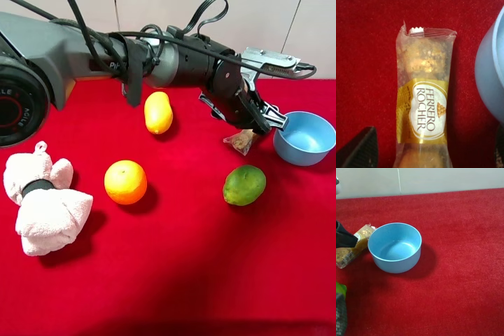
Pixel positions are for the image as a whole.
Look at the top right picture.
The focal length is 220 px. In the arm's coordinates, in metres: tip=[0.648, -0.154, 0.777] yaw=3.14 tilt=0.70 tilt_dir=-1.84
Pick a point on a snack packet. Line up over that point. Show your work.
Snack packet: pixel (422, 107)
Where the gripper would land: (429, 141)
Offset right in the picture ≈ -0.005 m
Offset up in the picture ≈ 0.022 m
Picture right, in the arm's axes = (cos(yaw), sin(yaw)) = (cos(3.14), sin(3.14)) = (-1.000, 0.002)
Picture up, in the arm's axes = (-sin(yaw), cos(yaw)) = (-0.002, -1.000)
Move = offset right * picture right + offset up * picture up = -0.005 * (-1.000, 0.002) + 0.022 * (-0.002, -1.000) = (0.005, -0.022) m
New position = tip + move = (0.648, -0.154) + (0.005, -0.022) = (0.653, -0.176) m
Length of the move = sqrt(0.005^2 + (-0.022)^2) = 0.023 m
Lined up before the move (within 0.02 m)? 0.023 >= 0.02, so no
